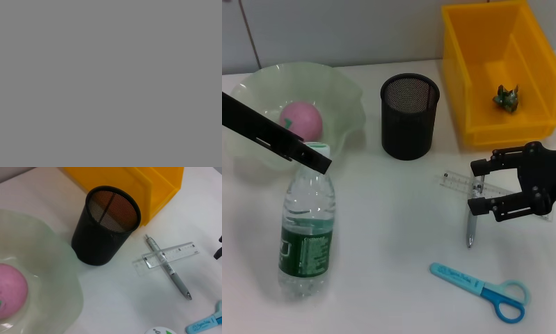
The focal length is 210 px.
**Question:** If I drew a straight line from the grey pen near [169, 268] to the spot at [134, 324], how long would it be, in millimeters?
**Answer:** 131mm.

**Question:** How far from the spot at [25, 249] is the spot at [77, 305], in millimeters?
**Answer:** 115mm.

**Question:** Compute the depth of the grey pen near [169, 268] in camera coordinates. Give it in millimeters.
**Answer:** 404mm.

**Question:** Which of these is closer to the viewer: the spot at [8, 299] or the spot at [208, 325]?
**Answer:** The spot at [8, 299].

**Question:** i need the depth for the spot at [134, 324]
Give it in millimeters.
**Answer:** 335mm.

